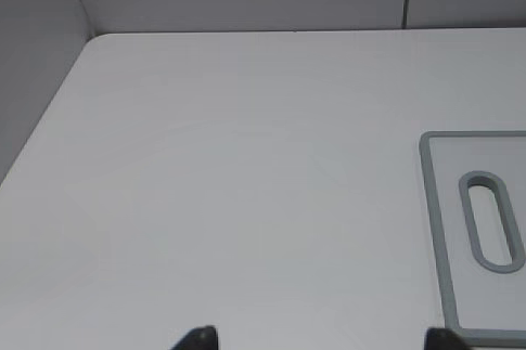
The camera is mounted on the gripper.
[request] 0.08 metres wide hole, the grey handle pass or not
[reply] Yes
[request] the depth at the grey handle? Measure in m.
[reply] It's roughly 0.477 metres from the lens.
